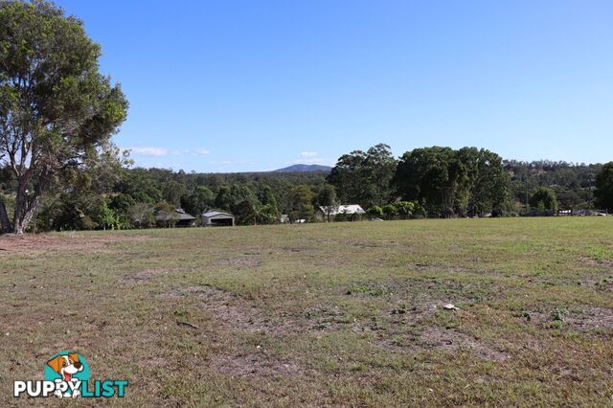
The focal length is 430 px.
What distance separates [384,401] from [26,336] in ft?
14.2

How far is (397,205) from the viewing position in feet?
163

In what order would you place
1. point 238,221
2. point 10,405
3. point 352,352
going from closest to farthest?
1. point 10,405
2. point 352,352
3. point 238,221

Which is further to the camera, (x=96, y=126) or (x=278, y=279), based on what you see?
(x=96, y=126)

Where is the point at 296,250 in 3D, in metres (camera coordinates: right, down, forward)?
(-0.34, 1.59, 14.59)

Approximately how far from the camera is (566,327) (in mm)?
5219

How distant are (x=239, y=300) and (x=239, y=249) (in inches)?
320

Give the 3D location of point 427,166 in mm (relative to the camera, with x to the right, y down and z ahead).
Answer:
(16803, -5247, 59250)

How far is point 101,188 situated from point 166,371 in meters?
20.5

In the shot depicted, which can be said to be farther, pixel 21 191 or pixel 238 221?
pixel 238 221

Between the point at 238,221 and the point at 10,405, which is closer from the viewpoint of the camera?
the point at 10,405

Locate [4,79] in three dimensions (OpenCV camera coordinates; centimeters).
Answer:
(-1223, -506, 1730)

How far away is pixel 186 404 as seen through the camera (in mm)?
3502

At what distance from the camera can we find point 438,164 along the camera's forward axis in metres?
56.5

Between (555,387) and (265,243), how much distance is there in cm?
1410

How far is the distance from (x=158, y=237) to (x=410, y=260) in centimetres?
1462

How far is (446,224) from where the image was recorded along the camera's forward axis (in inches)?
1233

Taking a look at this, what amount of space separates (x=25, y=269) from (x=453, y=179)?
5241cm

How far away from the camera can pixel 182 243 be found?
57.6ft

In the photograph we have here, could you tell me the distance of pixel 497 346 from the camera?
182 inches

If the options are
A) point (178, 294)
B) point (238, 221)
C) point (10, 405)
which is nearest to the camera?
point (10, 405)

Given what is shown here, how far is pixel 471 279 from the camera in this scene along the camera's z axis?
842 centimetres

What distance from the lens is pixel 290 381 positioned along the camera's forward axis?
388cm
